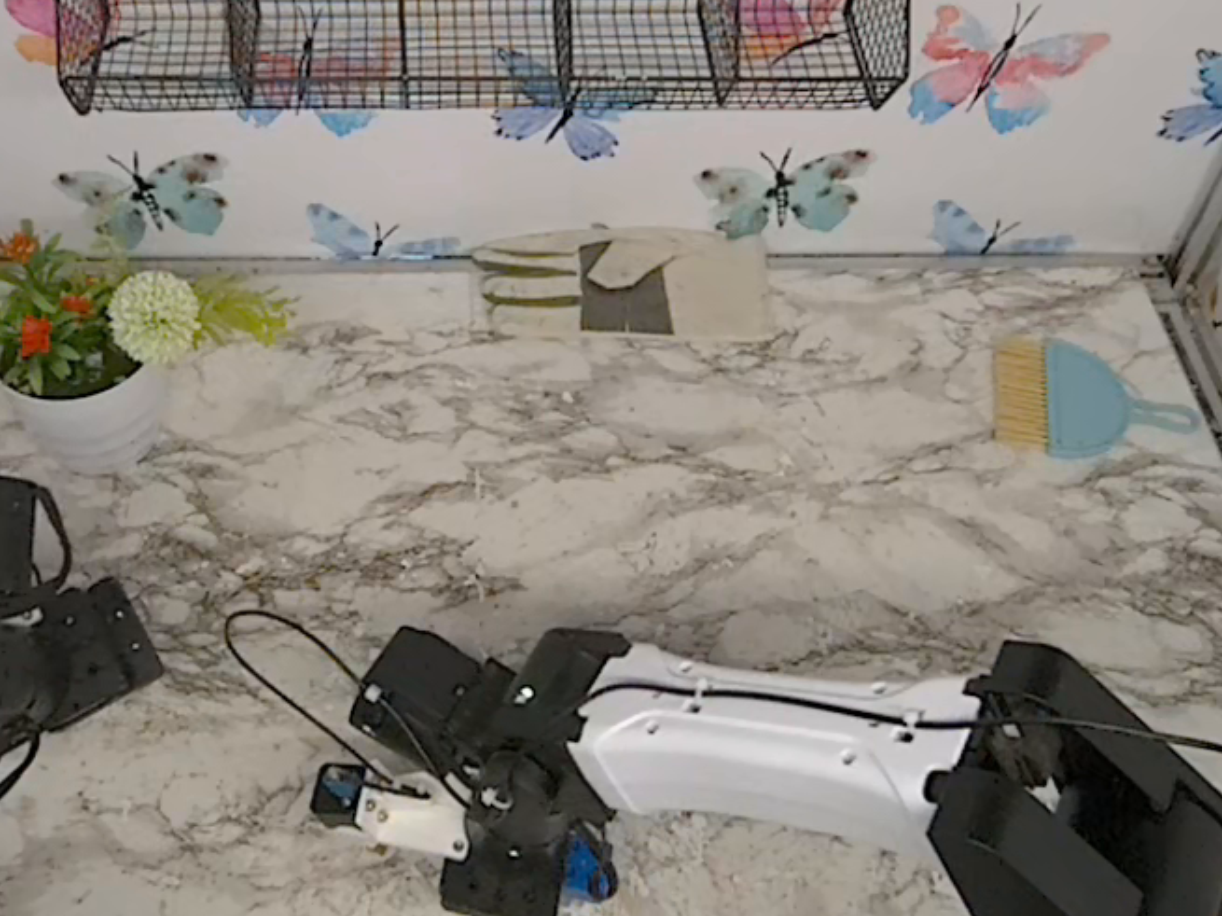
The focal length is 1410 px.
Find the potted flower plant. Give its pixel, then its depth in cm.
(77, 347), 98.6 cm
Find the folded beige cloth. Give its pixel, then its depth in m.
(652, 282), 1.223 m
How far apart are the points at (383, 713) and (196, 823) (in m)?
0.257
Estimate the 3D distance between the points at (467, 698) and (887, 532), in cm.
48.0
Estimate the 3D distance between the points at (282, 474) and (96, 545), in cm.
15.1
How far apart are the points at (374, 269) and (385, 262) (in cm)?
1.6
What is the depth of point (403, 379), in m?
1.159
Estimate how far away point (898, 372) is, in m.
1.167
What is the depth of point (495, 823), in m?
0.739
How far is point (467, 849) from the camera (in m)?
0.791
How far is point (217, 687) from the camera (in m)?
0.978
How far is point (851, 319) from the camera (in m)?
1.201
